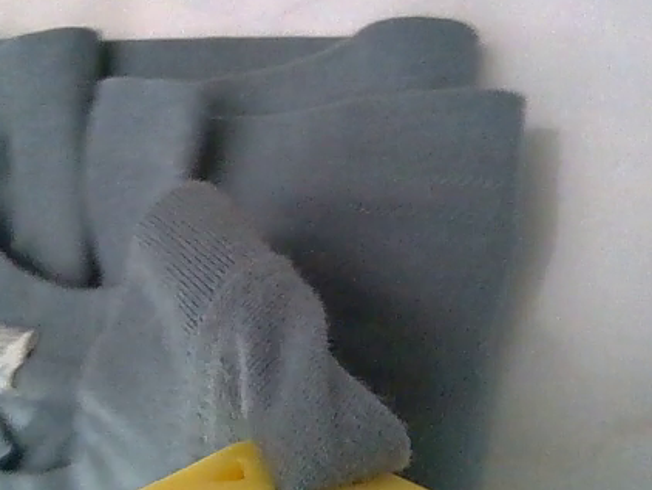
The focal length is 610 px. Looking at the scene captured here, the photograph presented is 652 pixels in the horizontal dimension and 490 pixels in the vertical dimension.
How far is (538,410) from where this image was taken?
0.119 m

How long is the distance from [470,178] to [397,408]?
0.047 meters

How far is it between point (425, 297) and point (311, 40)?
0.070 m

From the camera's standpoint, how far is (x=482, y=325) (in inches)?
4.56

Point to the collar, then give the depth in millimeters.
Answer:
(269, 382), 81 millimeters

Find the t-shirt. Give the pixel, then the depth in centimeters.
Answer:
[408, 195], 12.1 centimeters

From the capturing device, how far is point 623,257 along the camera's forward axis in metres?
0.113

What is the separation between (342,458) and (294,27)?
0.370 ft

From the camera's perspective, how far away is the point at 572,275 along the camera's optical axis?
0.385 ft

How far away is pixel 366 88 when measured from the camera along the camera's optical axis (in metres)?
0.133

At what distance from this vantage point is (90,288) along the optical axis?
0.172 meters

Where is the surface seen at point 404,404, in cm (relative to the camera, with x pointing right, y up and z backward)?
(1.5, -3.2, -12.1)

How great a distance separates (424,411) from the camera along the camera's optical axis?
0.120 meters

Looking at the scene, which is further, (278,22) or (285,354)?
(278,22)

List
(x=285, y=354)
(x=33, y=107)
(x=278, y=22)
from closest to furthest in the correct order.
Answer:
1. (x=285, y=354)
2. (x=278, y=22)
3. (x=33, y=107)

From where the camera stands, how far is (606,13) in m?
0.116

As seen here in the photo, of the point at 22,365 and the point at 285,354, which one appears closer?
the point at 285,354

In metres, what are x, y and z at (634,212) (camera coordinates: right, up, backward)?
(0.055, 0.006, -0.113)

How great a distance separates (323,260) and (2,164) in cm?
13.1
